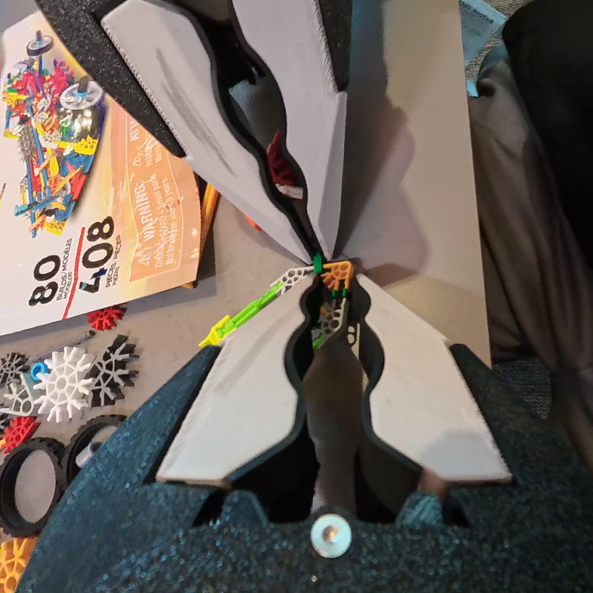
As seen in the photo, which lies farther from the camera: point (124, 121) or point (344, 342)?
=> point (124, 121)
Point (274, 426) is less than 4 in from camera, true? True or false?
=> true
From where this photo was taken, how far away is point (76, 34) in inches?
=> 4.5 in
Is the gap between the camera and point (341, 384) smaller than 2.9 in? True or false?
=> false
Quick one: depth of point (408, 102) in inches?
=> 6.6 in
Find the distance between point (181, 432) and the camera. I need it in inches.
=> 2.9 in
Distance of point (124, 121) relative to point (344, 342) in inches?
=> 7.2 in
